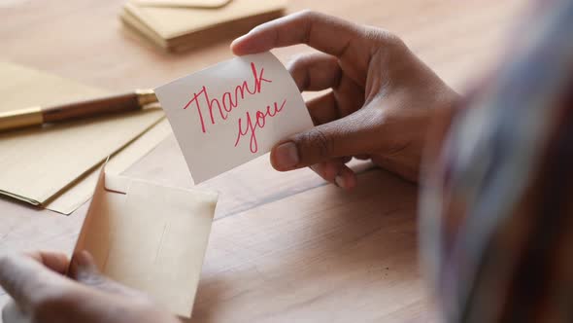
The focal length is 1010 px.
length (the wooden pen barrel): 7.1 cm
point-to-point distance the manila envelope located at [149, 236]–the wooden pen barrel located at [91, 107]: 16.2 cm
estimated width of the white card located at [233, 113]: 8.3 cm
